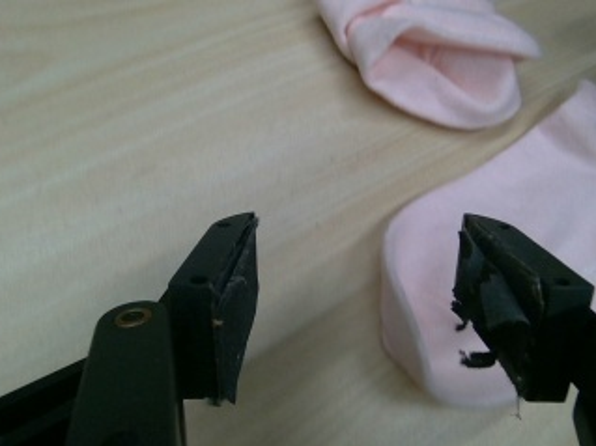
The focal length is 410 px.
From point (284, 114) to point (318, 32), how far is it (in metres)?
0.05

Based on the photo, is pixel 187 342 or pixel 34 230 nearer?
pixel 187 342

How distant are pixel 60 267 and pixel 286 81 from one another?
0.11 metres

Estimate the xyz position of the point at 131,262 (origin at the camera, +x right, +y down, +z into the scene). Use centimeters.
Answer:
(-5.2, 1.2, 13.0)

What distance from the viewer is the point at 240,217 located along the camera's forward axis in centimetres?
9.7

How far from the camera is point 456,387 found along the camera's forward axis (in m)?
0.13

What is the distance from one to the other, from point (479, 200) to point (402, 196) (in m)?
0.03

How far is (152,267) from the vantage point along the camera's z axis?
130 millimetres

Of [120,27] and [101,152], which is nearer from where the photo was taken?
[101,152]

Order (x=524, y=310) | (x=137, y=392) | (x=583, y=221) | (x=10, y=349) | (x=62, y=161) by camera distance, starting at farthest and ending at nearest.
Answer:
1. (x=583, y=221)
2. (x=62, y=161)
3. (x=10, y=349)
4. (x=524, y=310)
5. (x=137, y=392)

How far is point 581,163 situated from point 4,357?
0.23 m

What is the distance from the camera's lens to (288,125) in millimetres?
161

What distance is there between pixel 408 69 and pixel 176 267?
0.398 feet

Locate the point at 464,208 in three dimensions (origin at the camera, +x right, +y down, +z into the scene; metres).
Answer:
(0.067, -0.006, 0.158)

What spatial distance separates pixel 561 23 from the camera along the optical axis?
0.741 ft

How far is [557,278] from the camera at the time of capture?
0.223 feet

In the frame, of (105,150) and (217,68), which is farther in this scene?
(217,68)

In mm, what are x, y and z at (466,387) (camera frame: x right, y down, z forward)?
(56, 55, 131)

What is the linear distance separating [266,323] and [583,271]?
0.416 ft

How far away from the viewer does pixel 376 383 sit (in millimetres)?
128

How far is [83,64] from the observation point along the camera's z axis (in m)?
0.15

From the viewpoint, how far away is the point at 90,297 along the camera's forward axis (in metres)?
0.12

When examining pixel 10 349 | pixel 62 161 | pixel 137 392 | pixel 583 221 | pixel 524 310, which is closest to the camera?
pixel 137 392
